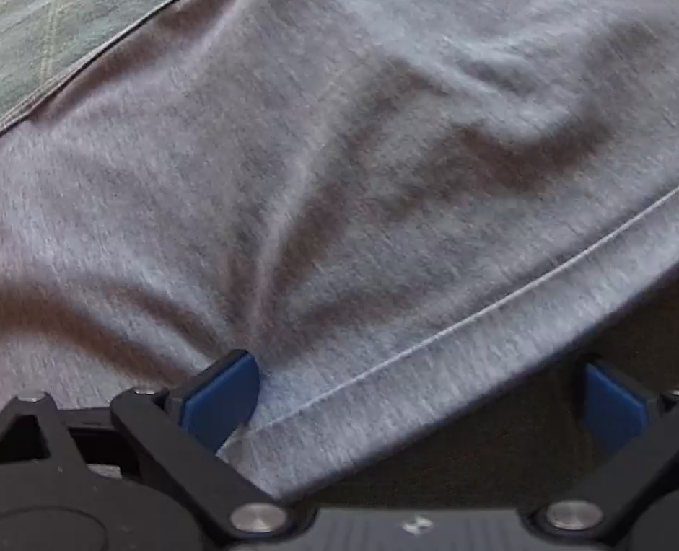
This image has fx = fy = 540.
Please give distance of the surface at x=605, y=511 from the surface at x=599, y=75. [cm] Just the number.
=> 15.9
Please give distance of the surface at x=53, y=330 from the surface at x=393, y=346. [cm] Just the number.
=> 11.5
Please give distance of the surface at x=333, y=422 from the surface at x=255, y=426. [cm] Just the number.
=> 2.3
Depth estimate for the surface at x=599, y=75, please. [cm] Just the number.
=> 16.7
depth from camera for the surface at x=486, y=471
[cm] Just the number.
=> 13.9
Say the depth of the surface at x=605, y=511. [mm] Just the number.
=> 60
